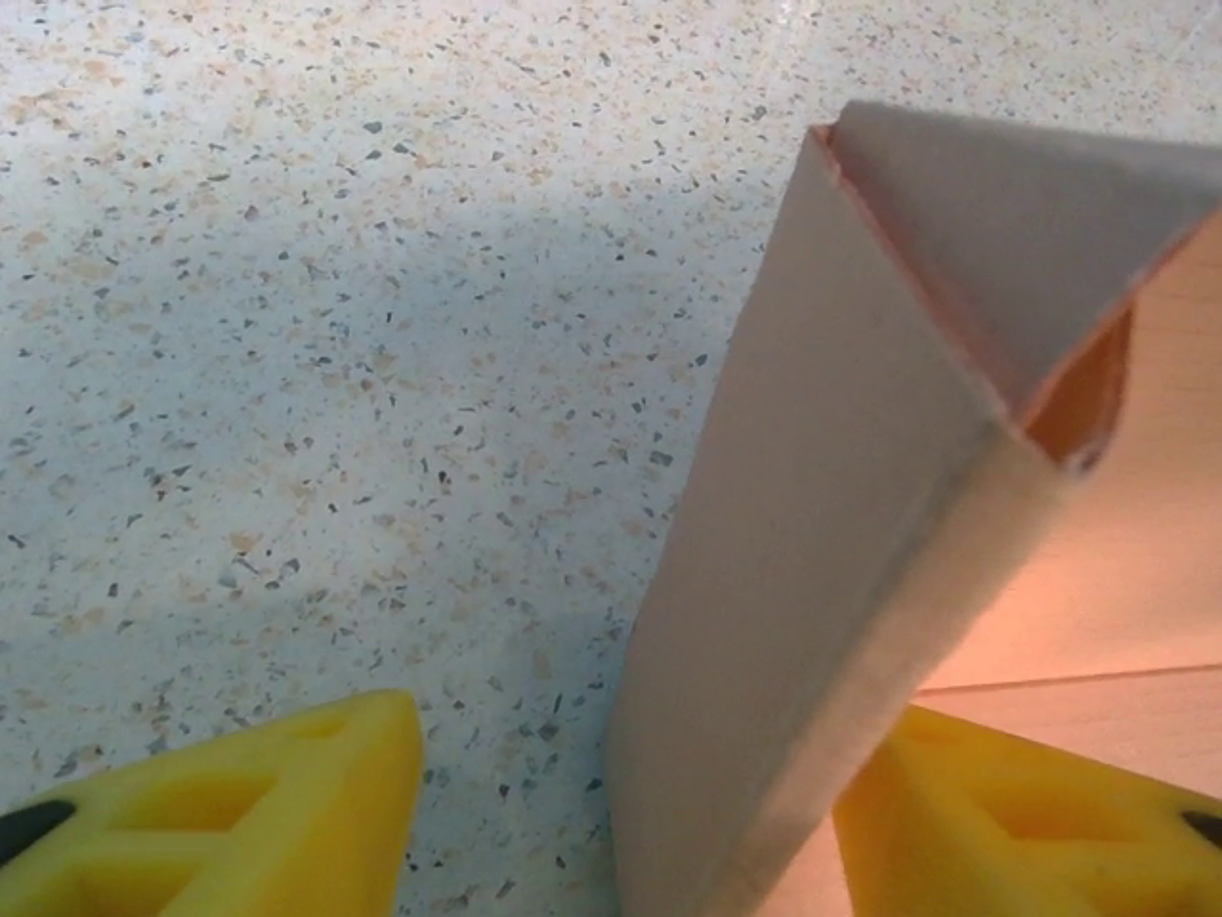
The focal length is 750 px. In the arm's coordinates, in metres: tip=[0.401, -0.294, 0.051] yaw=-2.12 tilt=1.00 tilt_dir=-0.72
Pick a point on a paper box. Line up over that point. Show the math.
Paper box: at (961, 430)
Spot straight below the gripper: (564, 764)
Gap right in the image ≈ 0.006 m
Gap up in the image ≈ 0.008 m
Image right, in the arm's axes = (cos(yaw), sin(yaw)) = (cos(-2.12), sin(-2.12)) = (-0.522, -0.853)
Image up, in the arm's axes = (-sin(yaw), cos(yaw)) = (0.853, -0.522)
Move = gap right × image right + gap up × image up = 0.006 × (-0.522, -0.853) + 0.008 × (0.853, -0.522) = (0.004, -0.009) m
Goal = tip + move = (0.401, -0.294) + (0.004, -0.009) = (0.405, -0.303) m
Length of the move = √(0.004² + (-0.009)²) = 0.010 m
Lined up before the move (within 0.02 m)? 0.010 < 0.02, so yes
